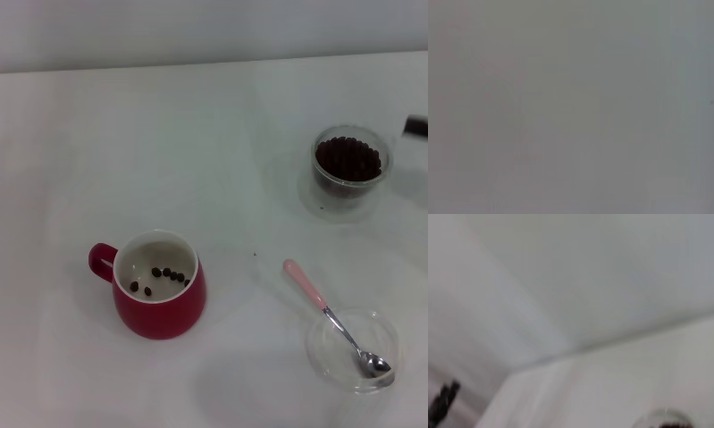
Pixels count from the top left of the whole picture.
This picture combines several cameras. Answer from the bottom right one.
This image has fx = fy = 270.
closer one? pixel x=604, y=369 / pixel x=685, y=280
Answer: Pixel x=685, y=280.
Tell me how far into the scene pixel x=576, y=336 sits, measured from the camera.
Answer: 61.6 centimeters.
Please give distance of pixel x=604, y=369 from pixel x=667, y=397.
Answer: 18.0 centimeters.
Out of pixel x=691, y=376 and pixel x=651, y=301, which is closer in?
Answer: Pixel x=691, y=376.
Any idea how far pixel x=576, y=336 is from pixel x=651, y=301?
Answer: 21.2 centimeters.
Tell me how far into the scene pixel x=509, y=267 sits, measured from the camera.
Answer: 55.2 centimeters.
